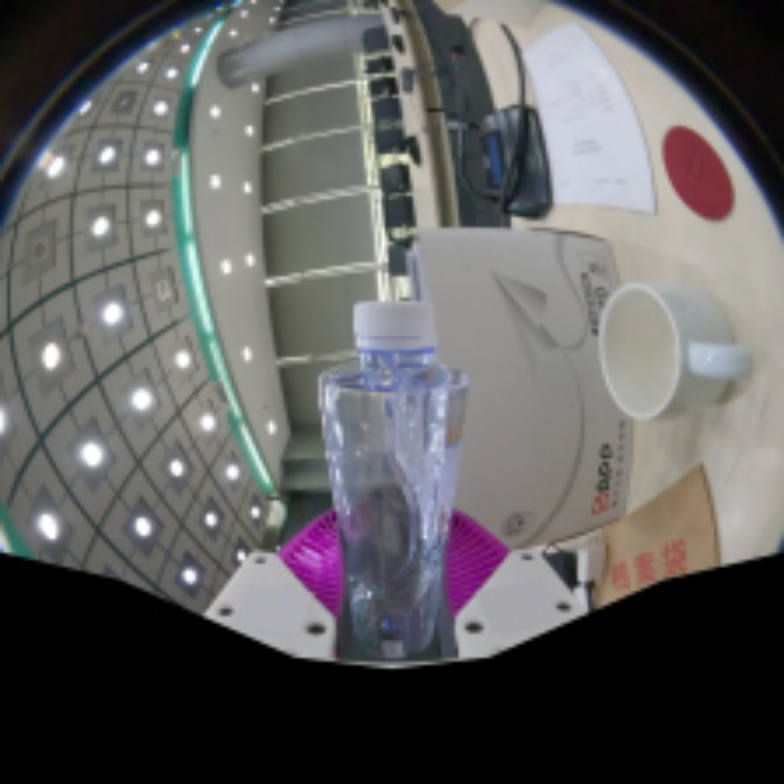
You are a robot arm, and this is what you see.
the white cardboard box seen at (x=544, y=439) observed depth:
24.0 centimetres
